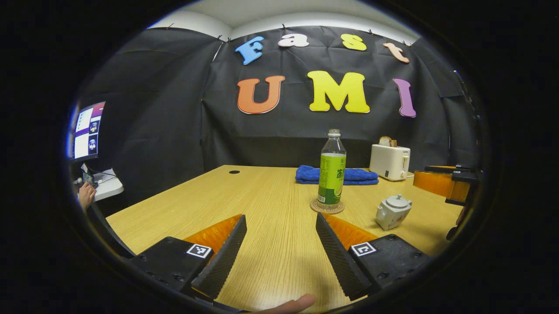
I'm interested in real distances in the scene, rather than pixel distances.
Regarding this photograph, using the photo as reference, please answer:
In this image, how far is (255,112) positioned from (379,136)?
0.69m

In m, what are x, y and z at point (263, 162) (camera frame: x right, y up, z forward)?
(-0.083, -0.013, 0.739)

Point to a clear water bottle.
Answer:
(332, 168)

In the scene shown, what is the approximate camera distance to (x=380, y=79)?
1.788 feet

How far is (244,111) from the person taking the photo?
2.354ft

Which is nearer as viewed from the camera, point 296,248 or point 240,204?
point 296,248

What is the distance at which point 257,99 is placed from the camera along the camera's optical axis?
698 millimetres

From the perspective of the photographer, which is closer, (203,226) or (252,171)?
(203,226)

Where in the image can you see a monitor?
(87, 130)

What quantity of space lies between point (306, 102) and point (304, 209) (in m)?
0.58

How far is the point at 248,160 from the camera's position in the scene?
75.4 centimetres

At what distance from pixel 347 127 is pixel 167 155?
0.92m

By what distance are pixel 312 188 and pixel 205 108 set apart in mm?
775

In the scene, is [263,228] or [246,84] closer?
[263,228]

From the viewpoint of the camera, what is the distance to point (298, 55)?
0.62 meters

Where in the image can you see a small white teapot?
(393,213)

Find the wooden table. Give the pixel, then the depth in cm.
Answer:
(262, 196), 38.5 cm

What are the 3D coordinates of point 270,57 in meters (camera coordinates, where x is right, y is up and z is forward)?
(-0.055, 0.738, 0.662)

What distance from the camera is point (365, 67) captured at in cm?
55.0

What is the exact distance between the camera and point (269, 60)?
666 millimetres

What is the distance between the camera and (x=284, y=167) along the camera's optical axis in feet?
2.38

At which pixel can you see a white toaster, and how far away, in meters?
(390,162), 0.447 meters

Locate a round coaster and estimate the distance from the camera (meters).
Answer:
(326, 206), 0.297 meters
